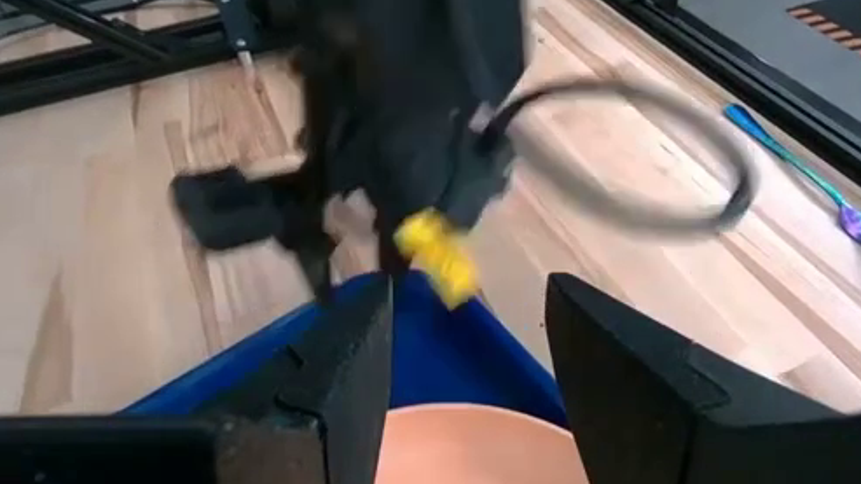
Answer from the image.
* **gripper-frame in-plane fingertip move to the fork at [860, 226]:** Right 0.314 m, then down 0.109 m.
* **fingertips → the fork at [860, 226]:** 0.440 m.
